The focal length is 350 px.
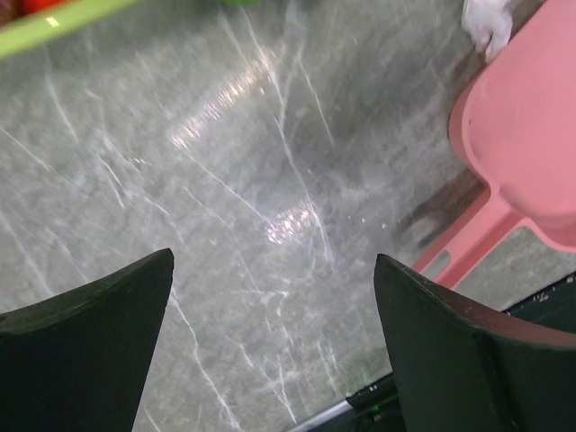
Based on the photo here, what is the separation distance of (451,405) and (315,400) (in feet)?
0.902

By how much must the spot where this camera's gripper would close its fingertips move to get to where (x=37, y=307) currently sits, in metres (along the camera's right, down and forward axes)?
(-0.056, 0.004, -0.063)

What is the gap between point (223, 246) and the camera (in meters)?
0.270

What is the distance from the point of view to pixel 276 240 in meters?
0.265

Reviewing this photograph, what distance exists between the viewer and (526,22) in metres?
0.204

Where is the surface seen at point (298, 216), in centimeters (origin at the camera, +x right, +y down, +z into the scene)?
(0.8, -0.1, 25.7)

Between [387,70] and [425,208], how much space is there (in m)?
0.097

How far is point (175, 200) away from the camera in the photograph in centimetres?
25.9

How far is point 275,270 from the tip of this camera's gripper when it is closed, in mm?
127

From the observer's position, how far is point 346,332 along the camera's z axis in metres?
0.291

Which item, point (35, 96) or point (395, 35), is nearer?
point (395, 35)

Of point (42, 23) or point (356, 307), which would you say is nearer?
point (42, 23)

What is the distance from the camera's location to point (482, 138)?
22.7cm

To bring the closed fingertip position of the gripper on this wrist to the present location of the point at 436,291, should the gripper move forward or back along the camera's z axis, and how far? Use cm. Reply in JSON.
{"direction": "back", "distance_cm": 5.0}

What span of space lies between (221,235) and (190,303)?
70mm

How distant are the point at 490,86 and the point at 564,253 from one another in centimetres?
13.6

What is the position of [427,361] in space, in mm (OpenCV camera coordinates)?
(36, 37, 90)

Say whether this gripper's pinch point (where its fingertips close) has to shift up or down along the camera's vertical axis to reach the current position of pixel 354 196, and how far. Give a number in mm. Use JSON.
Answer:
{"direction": "up", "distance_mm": 33}

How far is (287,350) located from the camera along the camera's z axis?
0.992 feet

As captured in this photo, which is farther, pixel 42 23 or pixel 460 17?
pixel 460 17

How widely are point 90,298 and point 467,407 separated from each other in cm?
9.3

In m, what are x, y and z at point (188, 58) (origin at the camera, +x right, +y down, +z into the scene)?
(-0.062, -0.102, 0.223)

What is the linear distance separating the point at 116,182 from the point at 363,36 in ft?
0.641

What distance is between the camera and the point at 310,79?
0.730 feet

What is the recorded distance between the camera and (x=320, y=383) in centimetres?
31.4

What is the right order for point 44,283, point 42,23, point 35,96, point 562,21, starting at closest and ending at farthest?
point 42,23 → point 562,21 → point 35,96 → point 44,283

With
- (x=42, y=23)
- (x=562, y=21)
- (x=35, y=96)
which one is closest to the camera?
(x=42, y=23)
